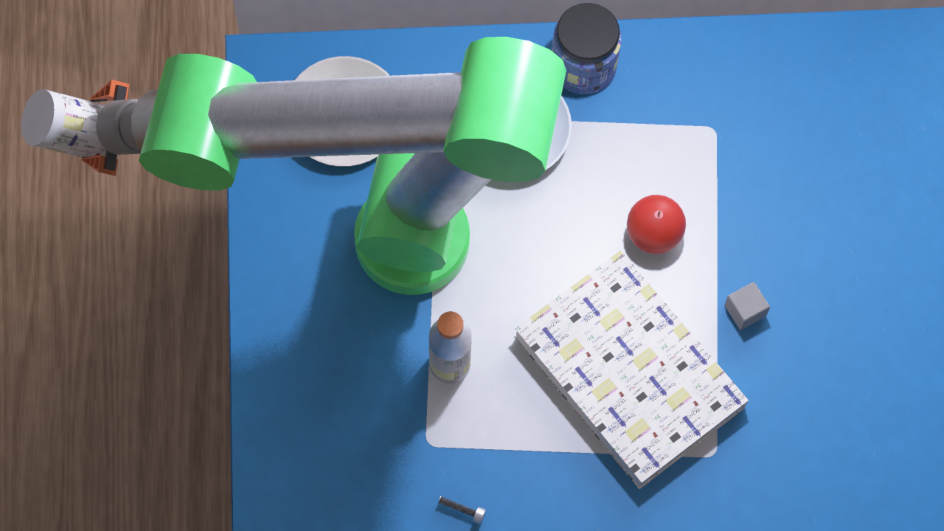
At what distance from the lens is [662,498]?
2677 mm

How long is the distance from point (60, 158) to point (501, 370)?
1.19m

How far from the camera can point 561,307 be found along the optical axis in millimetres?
2720

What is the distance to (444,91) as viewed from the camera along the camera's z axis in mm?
2339

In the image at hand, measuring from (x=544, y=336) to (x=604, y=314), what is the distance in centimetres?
7.8

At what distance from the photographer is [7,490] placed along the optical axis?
3458mm

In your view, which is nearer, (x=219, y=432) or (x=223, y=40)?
(x=219, y=432)

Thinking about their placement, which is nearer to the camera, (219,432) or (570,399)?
(570,399)

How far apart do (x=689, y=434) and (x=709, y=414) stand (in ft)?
0.11

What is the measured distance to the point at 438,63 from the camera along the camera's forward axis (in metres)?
2.87

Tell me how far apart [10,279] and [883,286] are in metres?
1.48

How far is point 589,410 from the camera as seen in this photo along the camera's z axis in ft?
8.78

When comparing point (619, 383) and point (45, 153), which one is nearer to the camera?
point (619, 383)

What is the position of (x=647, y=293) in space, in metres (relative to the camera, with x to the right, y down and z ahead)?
(0.213, 0.034, 2.728)

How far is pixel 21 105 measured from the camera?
12.060 ft

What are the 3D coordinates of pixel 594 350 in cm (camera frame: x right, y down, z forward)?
(14.6, 10.2, 270.2)

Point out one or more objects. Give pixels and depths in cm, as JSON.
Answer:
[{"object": "book", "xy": [630, 369], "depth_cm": 269.5}]

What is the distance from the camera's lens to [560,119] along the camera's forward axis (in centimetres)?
282.3
